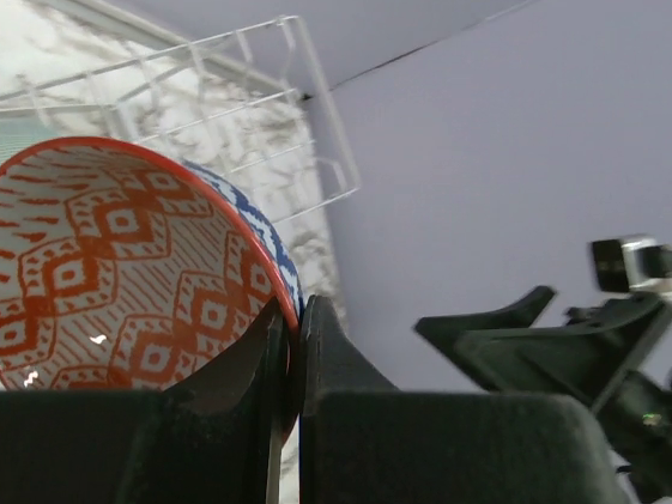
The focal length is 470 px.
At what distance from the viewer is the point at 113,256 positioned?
17.9 centimetres

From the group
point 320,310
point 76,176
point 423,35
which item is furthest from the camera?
point 423,35

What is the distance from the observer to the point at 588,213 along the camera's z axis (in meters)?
0.615

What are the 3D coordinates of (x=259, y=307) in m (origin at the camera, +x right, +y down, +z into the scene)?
(-0.028, 0.020, 0.168)

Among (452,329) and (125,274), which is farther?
(452,329)

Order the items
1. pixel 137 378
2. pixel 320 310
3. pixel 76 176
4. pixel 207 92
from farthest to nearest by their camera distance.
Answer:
1. pixel 207 92
2. pixel 137 378
3. pixel 76 176
4. pixel 320 310

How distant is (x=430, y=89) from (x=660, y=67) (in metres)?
0.291

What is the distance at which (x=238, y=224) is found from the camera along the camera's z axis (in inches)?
5.00

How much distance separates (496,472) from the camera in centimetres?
3.1

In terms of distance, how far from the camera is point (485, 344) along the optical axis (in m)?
0.278

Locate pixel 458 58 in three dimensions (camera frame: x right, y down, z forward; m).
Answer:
(0.182, -0.289, 0.699)

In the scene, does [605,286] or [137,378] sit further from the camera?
[605,286]

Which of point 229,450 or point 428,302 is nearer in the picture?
point 229,450

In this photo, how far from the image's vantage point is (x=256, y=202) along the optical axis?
620mm

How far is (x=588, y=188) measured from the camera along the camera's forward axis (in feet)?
2.014

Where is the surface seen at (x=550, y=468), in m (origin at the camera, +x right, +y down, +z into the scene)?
(0.014, 0.014, 0.031)

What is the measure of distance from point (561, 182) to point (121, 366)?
0.607 m

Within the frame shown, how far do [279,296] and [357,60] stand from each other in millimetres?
697

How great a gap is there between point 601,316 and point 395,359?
504 mm

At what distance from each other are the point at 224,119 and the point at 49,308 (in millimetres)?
470

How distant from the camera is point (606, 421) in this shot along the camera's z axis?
0.305 metres

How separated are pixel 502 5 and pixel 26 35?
1.935ft

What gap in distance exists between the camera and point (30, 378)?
0.543 ft
